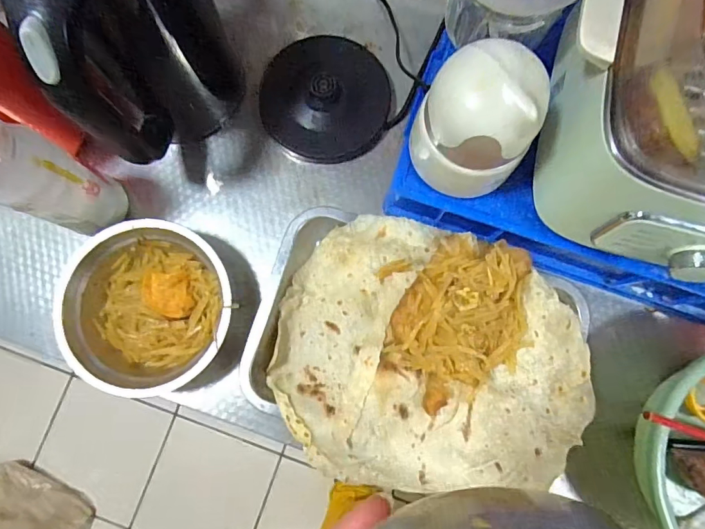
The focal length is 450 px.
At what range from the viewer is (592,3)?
0.296 m

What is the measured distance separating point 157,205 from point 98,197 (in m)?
0.069

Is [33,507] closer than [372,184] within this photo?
No

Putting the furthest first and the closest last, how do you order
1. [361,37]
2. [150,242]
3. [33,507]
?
[33,507]
[361,37]
[150,242]

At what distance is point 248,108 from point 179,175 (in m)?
0.110

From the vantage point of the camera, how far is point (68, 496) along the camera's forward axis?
3.771 feet

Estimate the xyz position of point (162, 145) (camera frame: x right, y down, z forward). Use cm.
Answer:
(-19.3, -12.0, 45.2)

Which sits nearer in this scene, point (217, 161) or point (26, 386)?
point (217, 161)

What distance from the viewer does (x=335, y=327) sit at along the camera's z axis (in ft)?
1.539

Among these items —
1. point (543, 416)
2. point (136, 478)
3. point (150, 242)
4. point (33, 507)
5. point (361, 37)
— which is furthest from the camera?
point (136, 478)

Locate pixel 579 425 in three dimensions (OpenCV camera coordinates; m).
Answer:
(0.209, 0.149, 0.412)

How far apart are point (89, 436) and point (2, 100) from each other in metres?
1.081

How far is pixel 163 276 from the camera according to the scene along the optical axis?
0.458m

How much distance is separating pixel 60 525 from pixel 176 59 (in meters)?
1.252

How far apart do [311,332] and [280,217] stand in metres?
0.131

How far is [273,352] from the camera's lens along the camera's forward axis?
0.451 meters

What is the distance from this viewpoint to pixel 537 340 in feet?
1.463

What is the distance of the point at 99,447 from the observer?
1201 millimetres

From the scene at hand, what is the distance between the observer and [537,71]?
305mm

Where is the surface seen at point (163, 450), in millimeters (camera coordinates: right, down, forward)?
(-515, 505, 1213)

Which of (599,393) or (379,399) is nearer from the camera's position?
(379,399)

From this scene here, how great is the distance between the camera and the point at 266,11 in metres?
0.537

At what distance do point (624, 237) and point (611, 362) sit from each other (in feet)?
0.650
